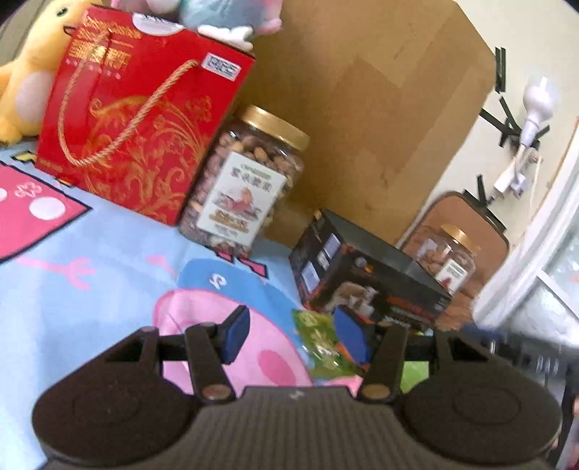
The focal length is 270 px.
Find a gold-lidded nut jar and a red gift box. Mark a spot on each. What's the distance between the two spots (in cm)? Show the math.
Gold-lidded nut jar: at (246, 184), depth ≈ 25.2 cm
Red gift box: at (134, 116), depth ≈ 19.7 cm
Offset across the image ≈ 12.2 cm
Depth offset = 25.2 - 19.7 = 5.5 cm
Total distance = √(offset across the image² + depth offset²) = √(12.2² + 5.5²) = 13.4 cm
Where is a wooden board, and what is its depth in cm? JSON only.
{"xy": [362, 109], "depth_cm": 36.1}
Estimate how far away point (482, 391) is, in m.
0.050
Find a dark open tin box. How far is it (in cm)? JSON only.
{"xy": [366, 278], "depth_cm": 27.1}
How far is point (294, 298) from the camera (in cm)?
28.5
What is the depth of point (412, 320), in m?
0.318
